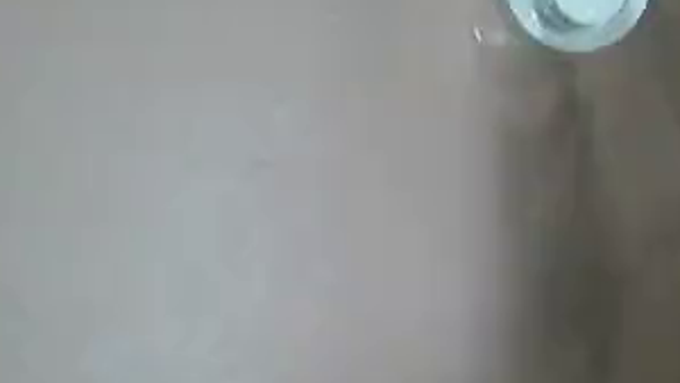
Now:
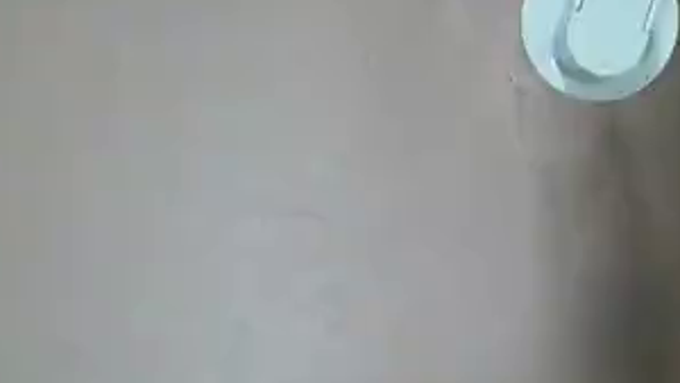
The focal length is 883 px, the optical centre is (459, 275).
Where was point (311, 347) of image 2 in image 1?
[267, 296]
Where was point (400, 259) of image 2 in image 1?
[358, 210]
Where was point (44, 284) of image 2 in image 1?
out of view
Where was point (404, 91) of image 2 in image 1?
[368, 43]
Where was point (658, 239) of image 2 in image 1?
[610, 198]
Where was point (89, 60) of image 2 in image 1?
out of view
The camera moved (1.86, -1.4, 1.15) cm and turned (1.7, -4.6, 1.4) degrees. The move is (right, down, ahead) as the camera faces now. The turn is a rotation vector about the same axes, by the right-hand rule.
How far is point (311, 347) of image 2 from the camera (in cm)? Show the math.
Same point in image 1: (267, 296)
Lens distortion: small
Without the rotation = (267, 296) rotated by (-1.7, 4.6, -1.4) degrees = (341, 326)
Disparity in x = 341 − 311 = 30 px
Pixels from centre = 341 − 459 = -118 px
Depth = (focal length × move right − pixels from centre × move ahead) / disparity = (883 × 1.86 − (-118) × 1.15) / 30 = (1642.38 − (-135.7)) / 30 = 1778.08 / 30 = 59.3 cm
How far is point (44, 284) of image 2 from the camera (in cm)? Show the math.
Same point in image 1: out of view, so can't triangulate
Depth ≈ 58.8 cm
